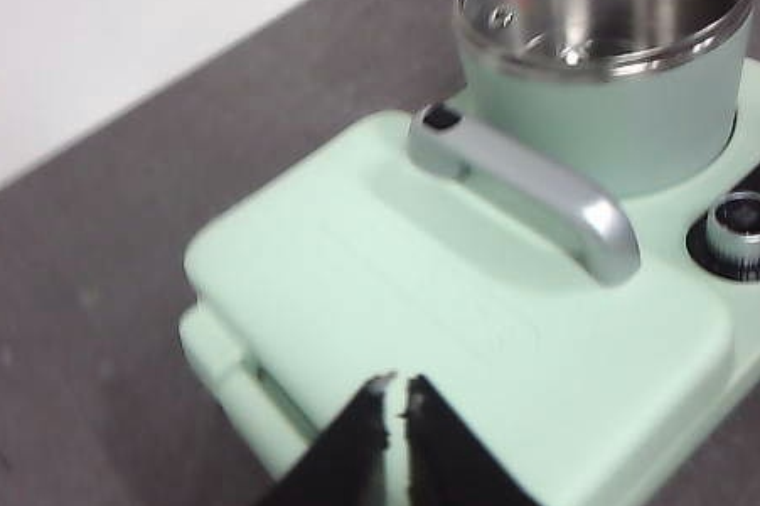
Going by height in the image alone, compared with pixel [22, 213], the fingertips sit lower.
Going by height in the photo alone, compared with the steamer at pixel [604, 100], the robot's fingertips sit lower.
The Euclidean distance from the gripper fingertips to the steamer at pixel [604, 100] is 288 mm.
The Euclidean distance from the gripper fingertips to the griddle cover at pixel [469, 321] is 229 mm.
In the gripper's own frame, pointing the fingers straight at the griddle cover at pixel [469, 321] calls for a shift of 32 mm right and 96 mm down.
